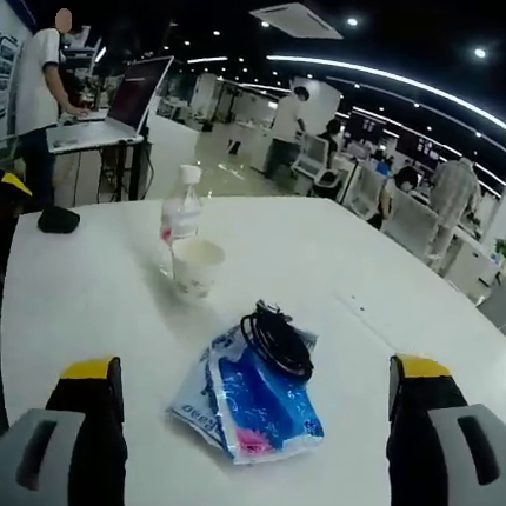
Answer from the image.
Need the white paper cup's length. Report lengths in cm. approx. 9 cm
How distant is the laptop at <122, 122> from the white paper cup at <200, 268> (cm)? approx. 60 cm
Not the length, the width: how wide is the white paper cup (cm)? approx. 6 cm
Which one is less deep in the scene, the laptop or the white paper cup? the white paper cup
